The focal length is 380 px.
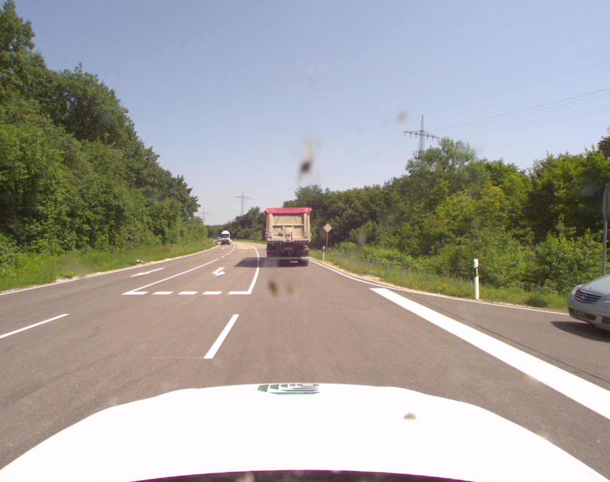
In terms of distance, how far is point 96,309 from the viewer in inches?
344

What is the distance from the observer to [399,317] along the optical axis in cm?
774

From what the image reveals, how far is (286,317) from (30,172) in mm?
19294

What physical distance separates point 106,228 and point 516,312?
2920 cm

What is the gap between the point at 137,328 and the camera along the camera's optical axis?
6.77 meters

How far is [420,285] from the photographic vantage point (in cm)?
1307

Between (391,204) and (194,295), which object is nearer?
(194,295)

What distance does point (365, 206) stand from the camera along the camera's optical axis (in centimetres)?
4781

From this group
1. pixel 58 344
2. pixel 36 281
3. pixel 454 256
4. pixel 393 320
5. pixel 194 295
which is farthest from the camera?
pixel 454 256

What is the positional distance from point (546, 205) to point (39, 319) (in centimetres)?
2775

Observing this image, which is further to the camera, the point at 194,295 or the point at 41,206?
the point at 41,206

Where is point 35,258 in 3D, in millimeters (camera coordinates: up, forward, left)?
(-904, 18688, 13886)

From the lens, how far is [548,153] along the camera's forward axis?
25.4m

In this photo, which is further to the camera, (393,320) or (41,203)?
(41,203)

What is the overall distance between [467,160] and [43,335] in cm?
3579

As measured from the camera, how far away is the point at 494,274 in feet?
49.3

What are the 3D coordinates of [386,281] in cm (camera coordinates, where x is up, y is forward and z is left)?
(-157, 1501, -311)

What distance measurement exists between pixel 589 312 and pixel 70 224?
26.0 m

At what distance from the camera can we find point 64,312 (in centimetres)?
820

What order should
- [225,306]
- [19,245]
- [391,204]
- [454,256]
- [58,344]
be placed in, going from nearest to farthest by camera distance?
[58,344] < [225,306] < [454,256] < [19,245] < [391,204]

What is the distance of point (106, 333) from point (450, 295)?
9377mm

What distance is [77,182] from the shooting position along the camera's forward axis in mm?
24871

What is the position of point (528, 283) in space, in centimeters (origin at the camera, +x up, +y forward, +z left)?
(-158, 1476, -830)
